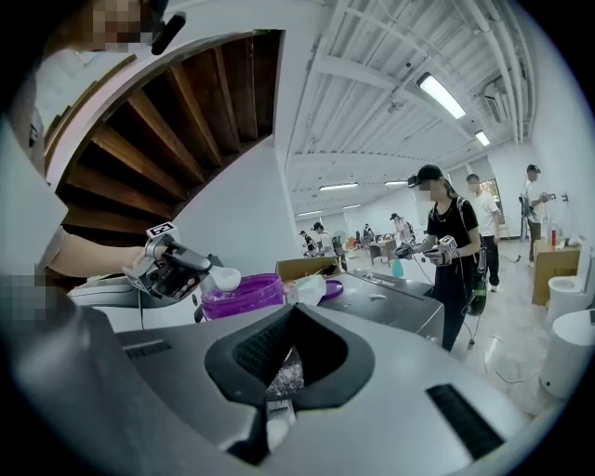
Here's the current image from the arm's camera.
From the camera, how far is point x=378, y=189? No need to be exact. -> approx. 4.3 m
How far is it from point x=296, y=274 over to point x=286, y=245? No need to be exact. -> approx. 0.6 m
Is the gap between the camera and point x=356, y=215 smaller than 2 m? True or false? -> false
